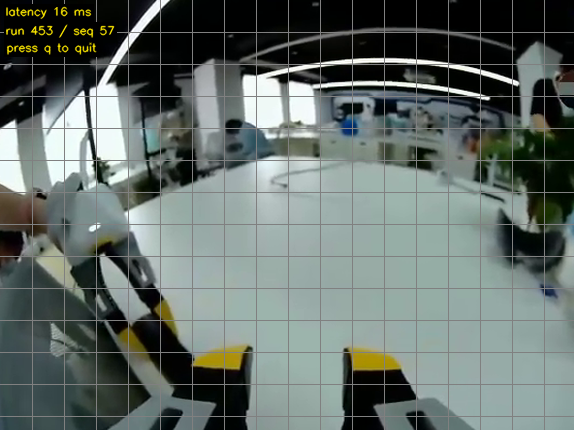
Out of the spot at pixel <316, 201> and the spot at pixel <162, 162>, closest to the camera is the spot at pixel <316, 201>.
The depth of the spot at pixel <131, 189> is 79 in.
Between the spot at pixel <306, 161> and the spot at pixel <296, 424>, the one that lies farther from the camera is the spot at pixel <306, 161>.
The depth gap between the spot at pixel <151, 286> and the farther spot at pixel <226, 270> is 5 in.
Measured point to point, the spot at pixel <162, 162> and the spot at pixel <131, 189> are 19 in apart.
